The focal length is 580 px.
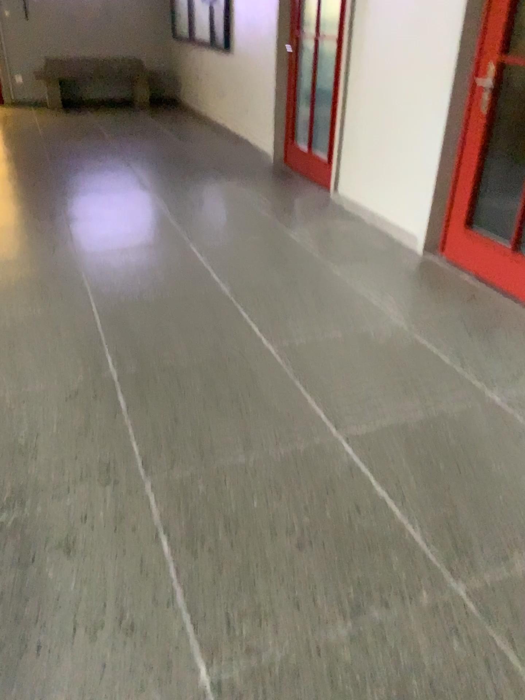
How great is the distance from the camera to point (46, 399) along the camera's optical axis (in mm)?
2203

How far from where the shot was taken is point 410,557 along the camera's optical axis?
160 centimetres

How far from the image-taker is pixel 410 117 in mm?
3547

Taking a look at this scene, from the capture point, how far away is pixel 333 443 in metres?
2.02

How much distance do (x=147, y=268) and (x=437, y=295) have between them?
161 centimetres

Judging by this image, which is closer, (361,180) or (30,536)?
(30,536)

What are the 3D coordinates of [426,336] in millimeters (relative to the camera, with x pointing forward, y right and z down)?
(2680, 763, -28)

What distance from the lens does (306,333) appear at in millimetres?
2688

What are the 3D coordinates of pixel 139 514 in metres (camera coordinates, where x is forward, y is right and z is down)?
(1.72, -0.36, 0.51)

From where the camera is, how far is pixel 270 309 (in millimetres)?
2898

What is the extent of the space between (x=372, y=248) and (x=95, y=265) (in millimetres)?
1678

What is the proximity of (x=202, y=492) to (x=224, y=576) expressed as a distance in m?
0.32

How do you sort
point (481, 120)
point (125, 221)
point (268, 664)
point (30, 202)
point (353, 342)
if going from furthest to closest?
point (30, 202), point (125, 221), point (481, 120), point (353, 342), point (268, 664)

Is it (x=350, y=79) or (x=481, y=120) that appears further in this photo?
(x=350, y=79)

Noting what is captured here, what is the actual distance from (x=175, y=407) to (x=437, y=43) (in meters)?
2.53

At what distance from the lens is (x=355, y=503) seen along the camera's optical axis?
178 centimetres

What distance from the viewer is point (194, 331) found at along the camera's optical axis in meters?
2.68

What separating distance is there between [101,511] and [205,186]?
11.6ft

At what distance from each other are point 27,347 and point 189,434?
962mm

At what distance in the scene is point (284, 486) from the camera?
6.02 ft

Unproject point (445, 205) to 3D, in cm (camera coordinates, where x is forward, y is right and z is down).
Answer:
(343, 109, -81)

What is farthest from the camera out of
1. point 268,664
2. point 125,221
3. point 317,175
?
point 317,175
